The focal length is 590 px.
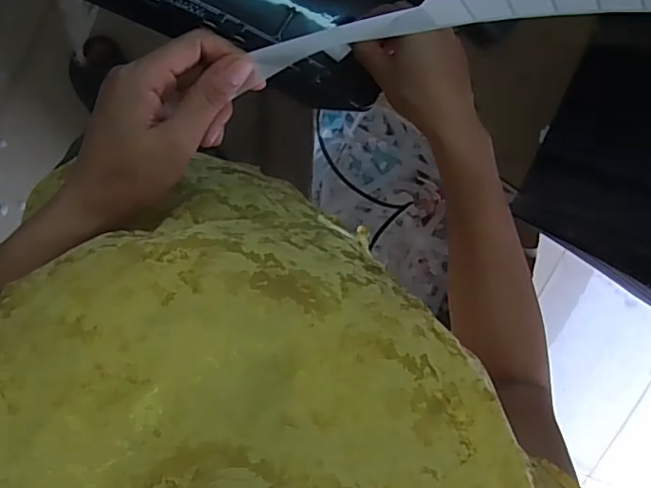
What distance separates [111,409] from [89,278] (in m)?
0.064

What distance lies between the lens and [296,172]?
94.2 centimetres

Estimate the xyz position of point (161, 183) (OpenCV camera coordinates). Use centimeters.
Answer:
(-8.8, -3.5, 31.0)

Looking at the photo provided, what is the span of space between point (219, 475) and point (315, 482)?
1.43 inches

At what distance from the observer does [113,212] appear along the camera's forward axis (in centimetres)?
30.5

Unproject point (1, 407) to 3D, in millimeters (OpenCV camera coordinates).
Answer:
(-123, 56, 190)

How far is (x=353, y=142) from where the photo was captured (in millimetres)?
1169

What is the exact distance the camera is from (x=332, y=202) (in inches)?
47.80

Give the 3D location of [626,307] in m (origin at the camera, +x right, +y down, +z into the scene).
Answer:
(0.998, 0.160, 1.757)

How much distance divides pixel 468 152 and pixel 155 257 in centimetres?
25.9

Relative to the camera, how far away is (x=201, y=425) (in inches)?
8.70

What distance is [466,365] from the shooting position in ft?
0.946

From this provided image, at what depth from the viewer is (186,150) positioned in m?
0.313

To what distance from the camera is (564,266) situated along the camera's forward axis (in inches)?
64.88

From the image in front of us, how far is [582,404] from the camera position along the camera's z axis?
1.827m
